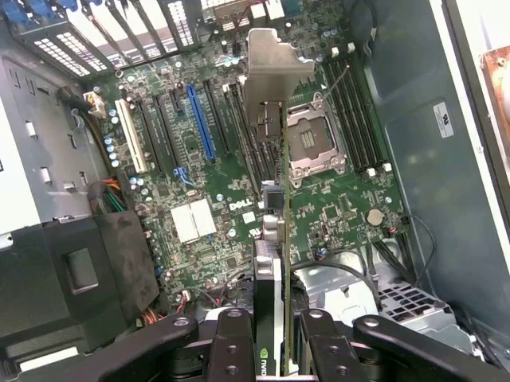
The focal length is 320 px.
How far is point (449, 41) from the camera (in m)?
0.233
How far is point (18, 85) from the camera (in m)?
0.249
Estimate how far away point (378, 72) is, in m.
0.358
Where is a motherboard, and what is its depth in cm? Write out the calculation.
Pixel: (192, 165)
Endpoints: (122, 186), (373, 109)
Size in pixels = √((373 − 122)² + (186 − 109)²) = 263 px
Physical size ≈ 31.0 cm
Distance from the camera = focal length × physical size ÷ size in pixels = 320 × 31.0 ÷ 263 = 37.7 cm
